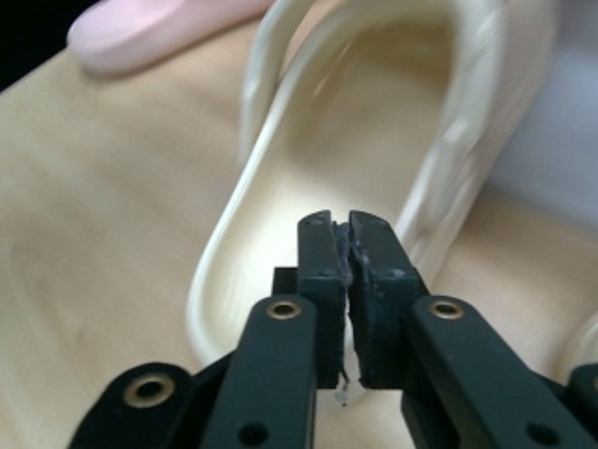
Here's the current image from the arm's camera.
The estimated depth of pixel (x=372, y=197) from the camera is 22.0 cm.
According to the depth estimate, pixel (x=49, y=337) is 21.9 cm from the camera.
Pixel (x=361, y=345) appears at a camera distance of 8.3 cm.
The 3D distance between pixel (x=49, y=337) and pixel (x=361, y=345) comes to 20.3 cm.
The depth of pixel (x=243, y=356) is 6.2 cm.
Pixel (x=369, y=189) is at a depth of 22.2 cm.
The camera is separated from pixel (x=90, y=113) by 32.1 cm.
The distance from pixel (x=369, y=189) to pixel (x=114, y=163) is 17.8 cm.
